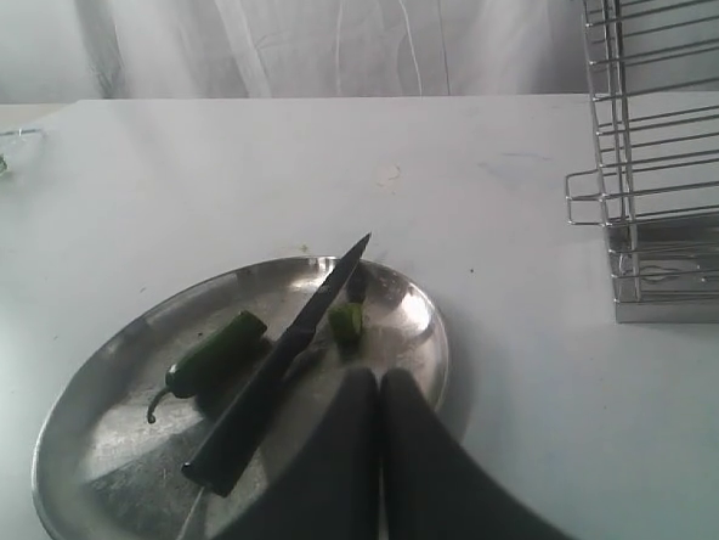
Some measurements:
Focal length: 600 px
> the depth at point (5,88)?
About 51.5 inches.
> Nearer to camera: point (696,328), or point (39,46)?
Point (696,328).
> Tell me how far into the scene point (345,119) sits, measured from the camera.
About 29.7 inches.
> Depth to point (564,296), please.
About 15.3 inches.
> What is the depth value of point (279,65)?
About 36.5 inches.
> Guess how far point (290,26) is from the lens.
About 34.5 inches.
